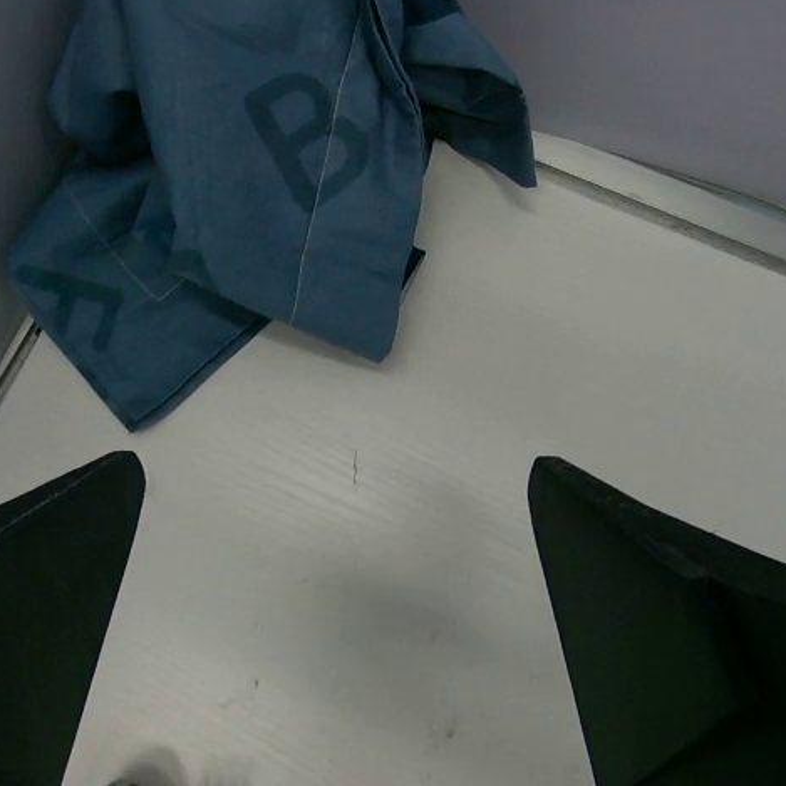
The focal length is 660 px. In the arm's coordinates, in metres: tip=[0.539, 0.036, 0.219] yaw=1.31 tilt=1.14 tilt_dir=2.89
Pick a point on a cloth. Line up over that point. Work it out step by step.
Cloth: pixel (252, 123)
Going straight down, the gripper lands at: (357, 523)
Gap right in the picture ≈ -0.046 m
Gap up in the picture ≈ 0.171 m
Picture right, in the arm's axes = (cos(yaw), sin(yaw)) = (cos(1.31), sin(1.31)) = (0.258, 0.966)
Picture up, in the arm's axes = (-sin(yaw), cos(yaw)) = (-0.966, 0.258)
Move = gap right × picture right + gap up × picture up = -0.046 × (0.258, 0.966) + 0.171 × (-0.966, 0.258) = (-0.177, 0.000) m
New position = tip + move = (0.539, 0.036) + (-0.177, 0.000) = (0.362, 0.036) m
Distance to move = √((-0.177)² + 0.000²) = 0.177 m
Already lined up (within 0.02 m)? 0.177 ≥ 0.02, so no
